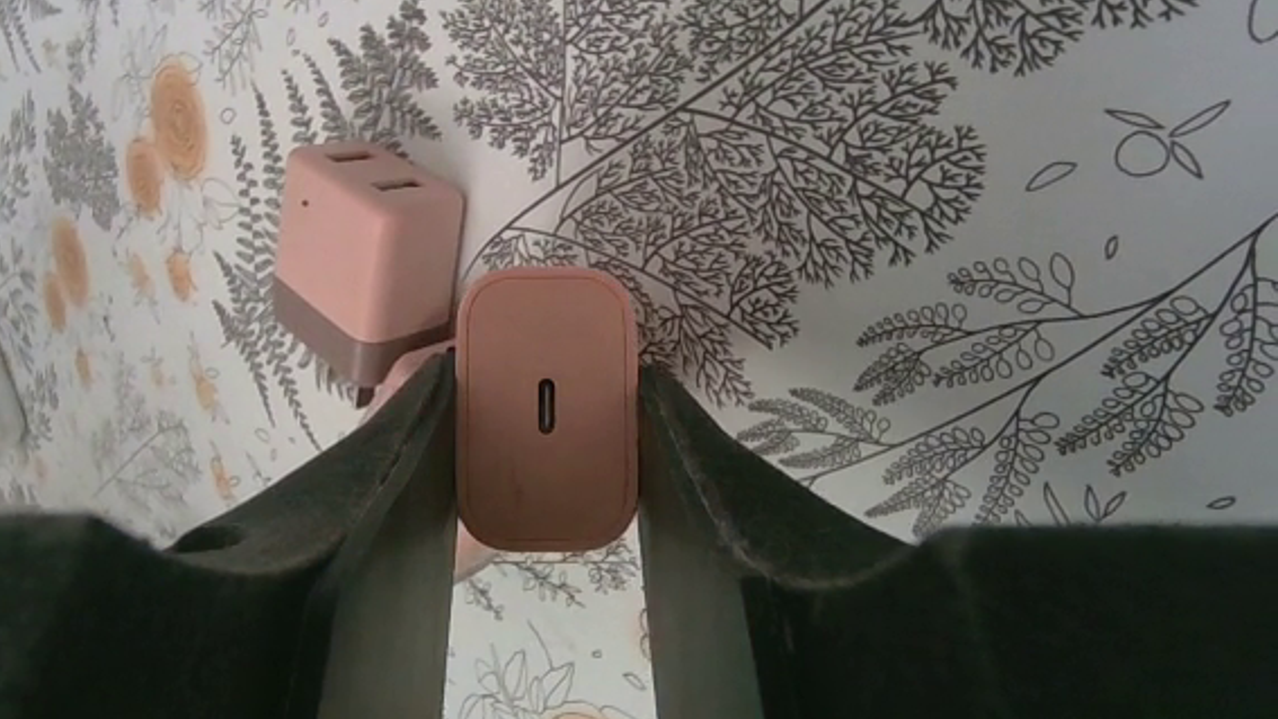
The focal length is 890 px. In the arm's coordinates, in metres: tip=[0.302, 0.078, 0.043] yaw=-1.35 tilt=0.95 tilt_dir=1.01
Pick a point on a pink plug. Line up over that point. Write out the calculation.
Pink plug: at (546, 406)
Where the gripper would land: (664, 339)
Error right in the picture ~ 0.012 m (as if seen from straight overhead; perspective puts the point's pixel left of the landing spot)
Error up in the picture ~ 0.001 m
Picture right, in the arm's axes = (cos(yaw), sin(yaw)) = (cos(-1.35), sin(-1.35)) = (0.219, -0.976)
Picture up, in the arm's axes = (-sin(yaw), cos(yaw)) = (0.976, 0.219)
Move = error right * picture right + error up * picture up = 0.012 * (0.219, -0.976) + 0.001 * (0.976, 0.219) = (0.004, -0.011) m
Target = tip + move = (0.302, 0.078) + (0.004, -0.011) = (0.306, 0.067) m
Distance to move = sqrt(0.004**2 + (-0.011)**2) = 0.012 m
Lined up before the move (within 0.02 m)? 0.012 < 0.02, so yes
